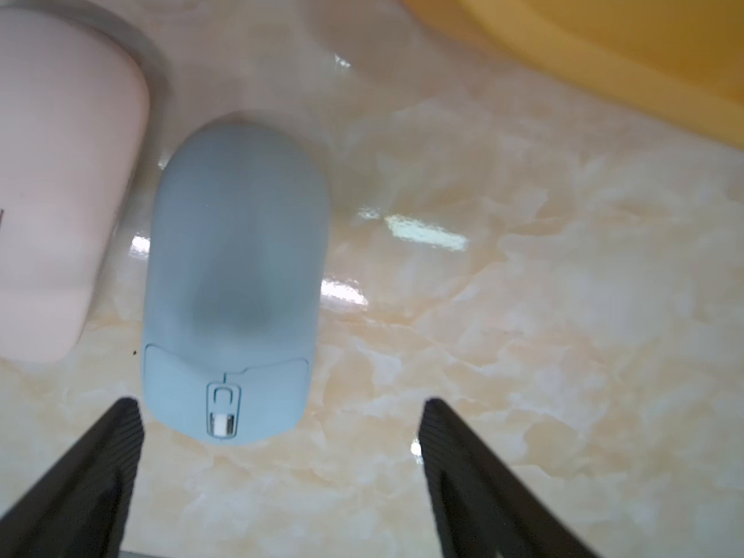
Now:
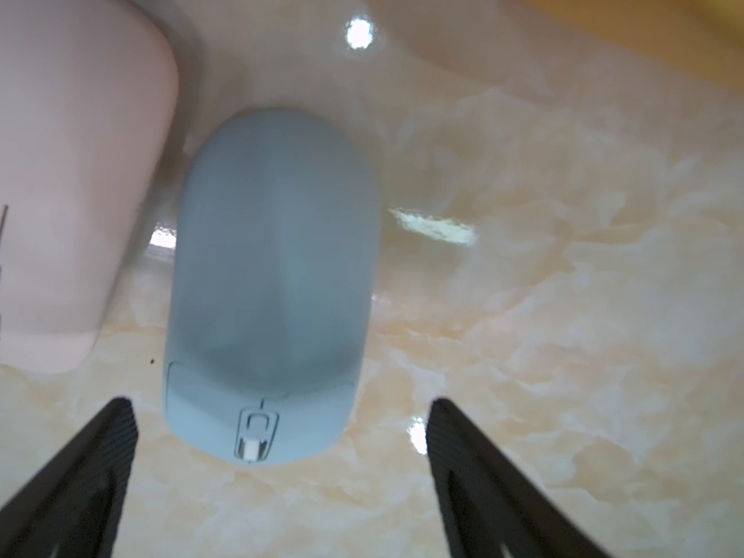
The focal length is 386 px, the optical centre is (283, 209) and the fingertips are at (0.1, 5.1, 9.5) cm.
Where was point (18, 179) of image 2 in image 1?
[13, 185]
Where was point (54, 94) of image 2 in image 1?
[43, 113]
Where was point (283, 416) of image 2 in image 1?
[244, 389]
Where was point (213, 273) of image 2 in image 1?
[182, 265]
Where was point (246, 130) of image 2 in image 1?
[211, 140]
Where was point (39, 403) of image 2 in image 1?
[32, 395]
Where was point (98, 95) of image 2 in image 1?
[80, 114]
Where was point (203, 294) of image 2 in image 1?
[175, 283]
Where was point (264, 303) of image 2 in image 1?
[228, 290]
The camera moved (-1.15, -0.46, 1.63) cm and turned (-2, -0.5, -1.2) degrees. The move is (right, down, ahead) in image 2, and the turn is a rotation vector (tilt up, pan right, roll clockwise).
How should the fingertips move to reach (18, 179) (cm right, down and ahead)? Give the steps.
In image 1: (13, 185)
Lens distortion: small
Without the rotation = (13, 185) rotated by (2, 0.5, 1.2) degrees = (18, 166)
Disparity in y = 166 - 179 = -13 px
Pixels from centre = 166 - 209 = -43 px
Depth = (focal length * move down - pixels from centre * move ahead) / disparity = (386 * (-0.46) - (-43) * 1.63) / (-13) = (-177.56 - (-70.09)) / (-13) = -107.47 / (-13) = 8.3 cm
Right of the camera = (x - centre x) * depth / focal length = (18 - 283) * 8.3 / 386 = -5.7 cm
Down from the camera = (y - centre y) * depth / focal length = (179 - 209) * 8.3 / 386 = -0.6 cm
Offset = (right, down, depth) - fingertips = (-5.7, -0.6, 8.3) - (0.1, 5.1, 9.5) = (-5.8, -5.7, -1.2) cm
Between the fingers? no
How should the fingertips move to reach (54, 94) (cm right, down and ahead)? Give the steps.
In image 1: (43, 113)
Lens distortion: small
Without the rotation = (43, 113) rotated by (2, 0.5, 1.2) degrees = (48, 94)
Disparity in x = 48 - 54 = -6 px, too small to triangulate
Depth ≈ 8.6 cm
Right of the camera ≈ -5.1 cm
Down from the camera ≈ -2.4 cm
Offset = (right, down, depth) - fingertips = (-5.1, -2.4, 8.6) - (0.1, 5.1, 9.5) = (-5.2, -7.5, -0.9) cm
Between the fingers? no
